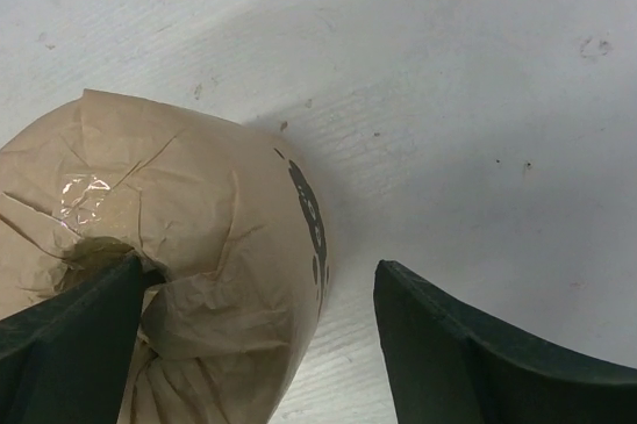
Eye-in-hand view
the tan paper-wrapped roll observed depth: 5.2 inches.
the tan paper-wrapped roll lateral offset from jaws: Left 1.3 inches.
